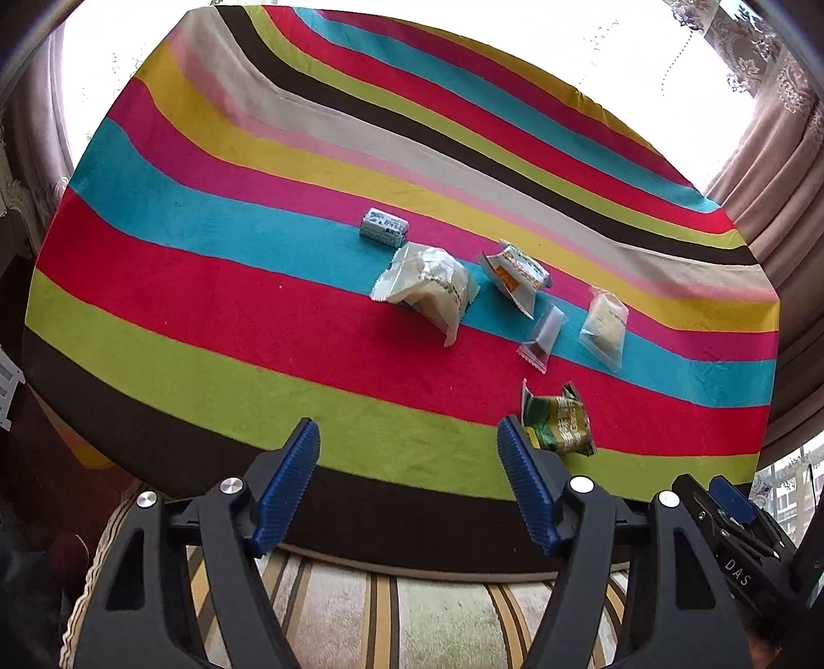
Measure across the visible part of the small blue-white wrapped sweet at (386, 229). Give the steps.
Actual span ≈ 3.6 cm
Endpoints: (361, 220), (406, 236)
Span in pixels = √((406 - 361)² + (236 - 220)²) = 48 px
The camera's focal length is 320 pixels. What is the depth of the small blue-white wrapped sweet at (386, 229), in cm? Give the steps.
Distance from the camera = focal length × actual span / span in pixels = 320 × 3.6 / 48 = 24.0 cm
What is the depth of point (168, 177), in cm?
18.9
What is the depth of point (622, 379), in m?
0.24
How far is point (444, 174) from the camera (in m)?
0.31
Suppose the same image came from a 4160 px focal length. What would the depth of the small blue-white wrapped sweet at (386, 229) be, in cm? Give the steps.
Distance from the camera = focal length × actual span / span in pixels = 4160 × 3.6 / 48 = 312.0 cm
